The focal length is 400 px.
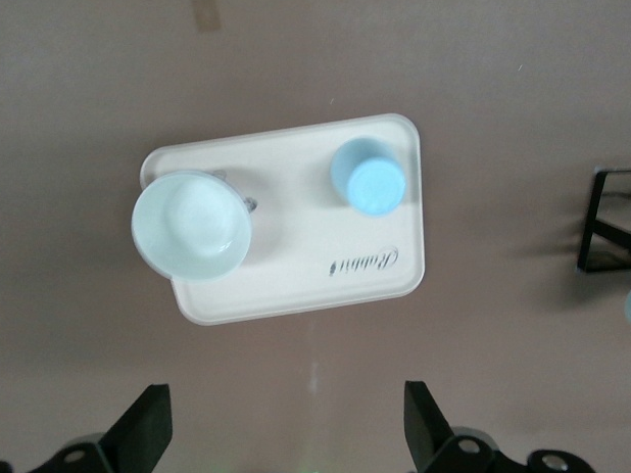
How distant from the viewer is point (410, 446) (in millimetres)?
139

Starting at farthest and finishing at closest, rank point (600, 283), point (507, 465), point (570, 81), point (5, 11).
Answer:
point (600, 283), point (570, 81), point (5, 11), point (507, 465)

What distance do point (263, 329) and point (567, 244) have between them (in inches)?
15.88

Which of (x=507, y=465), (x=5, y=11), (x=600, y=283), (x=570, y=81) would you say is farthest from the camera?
(x=600, y=283)

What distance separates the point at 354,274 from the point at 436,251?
0.346 feet

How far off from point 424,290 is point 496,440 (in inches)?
12.04

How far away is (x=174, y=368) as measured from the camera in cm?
53.3

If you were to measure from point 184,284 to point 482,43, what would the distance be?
43.1 cm

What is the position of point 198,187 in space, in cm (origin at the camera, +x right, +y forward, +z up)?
(-12.6, 42.5, 5.3)

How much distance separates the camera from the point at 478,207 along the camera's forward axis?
0.475m

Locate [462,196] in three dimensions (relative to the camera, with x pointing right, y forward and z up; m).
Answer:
(0.174, 0.470, 0.047)

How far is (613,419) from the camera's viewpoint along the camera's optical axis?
1.996 ft

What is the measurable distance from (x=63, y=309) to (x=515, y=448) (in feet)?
2.273

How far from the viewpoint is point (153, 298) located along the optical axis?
495 millimetres

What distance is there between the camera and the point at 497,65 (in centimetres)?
41.9

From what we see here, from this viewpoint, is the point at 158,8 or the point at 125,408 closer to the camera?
the point at 158,8

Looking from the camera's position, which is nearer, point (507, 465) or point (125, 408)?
point (507, 465)

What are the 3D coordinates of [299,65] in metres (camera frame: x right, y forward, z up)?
(-0.016, 0.409, 0.176)

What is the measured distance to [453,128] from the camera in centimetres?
44.0

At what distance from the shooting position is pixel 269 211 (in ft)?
1.514

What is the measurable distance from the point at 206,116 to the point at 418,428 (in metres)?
0.380

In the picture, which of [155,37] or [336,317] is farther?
[336,317]

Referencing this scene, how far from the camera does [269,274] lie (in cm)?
48.9
